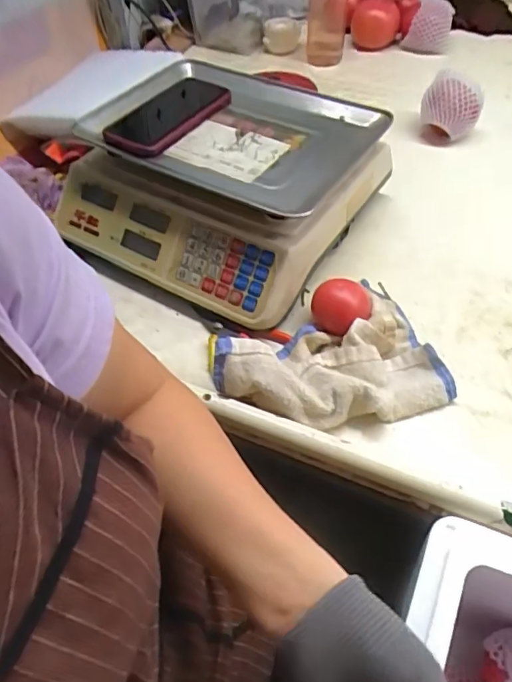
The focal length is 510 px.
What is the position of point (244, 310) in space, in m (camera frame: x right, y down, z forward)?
(-0.013, -0.033, 0.558)

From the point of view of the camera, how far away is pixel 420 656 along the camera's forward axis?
276 millimetres

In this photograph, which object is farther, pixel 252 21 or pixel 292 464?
pixel 252 21

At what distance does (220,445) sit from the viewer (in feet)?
1.25

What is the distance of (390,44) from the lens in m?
1.06

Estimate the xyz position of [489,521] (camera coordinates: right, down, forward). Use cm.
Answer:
(19.0, 14.6, 41.2)

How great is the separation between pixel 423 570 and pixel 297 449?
141 mm

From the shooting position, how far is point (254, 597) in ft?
1.02

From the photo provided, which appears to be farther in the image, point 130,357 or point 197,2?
point 197,2

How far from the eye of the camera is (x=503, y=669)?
438mm

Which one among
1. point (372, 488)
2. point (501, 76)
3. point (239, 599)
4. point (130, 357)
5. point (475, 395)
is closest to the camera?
point (239, 599)

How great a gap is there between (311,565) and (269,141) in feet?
1.70

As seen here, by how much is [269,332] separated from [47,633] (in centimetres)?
38.2

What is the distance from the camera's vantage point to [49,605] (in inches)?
8.44

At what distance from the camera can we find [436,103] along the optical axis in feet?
2.36

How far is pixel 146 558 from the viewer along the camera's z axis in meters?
0.27

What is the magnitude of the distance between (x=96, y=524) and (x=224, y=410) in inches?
9.91

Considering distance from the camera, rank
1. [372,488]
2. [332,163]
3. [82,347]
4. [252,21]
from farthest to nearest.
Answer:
[252,21] → [332,163] → [372,488] → [82,347]

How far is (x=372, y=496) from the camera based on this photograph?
1.526 feet

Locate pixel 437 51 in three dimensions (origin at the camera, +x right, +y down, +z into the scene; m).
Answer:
(0.371, -0.593, 1.040)

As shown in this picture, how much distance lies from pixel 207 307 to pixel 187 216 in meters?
0.11

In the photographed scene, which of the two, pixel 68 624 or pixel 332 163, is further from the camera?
pixel 332 163

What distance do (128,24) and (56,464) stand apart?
45.01 inches
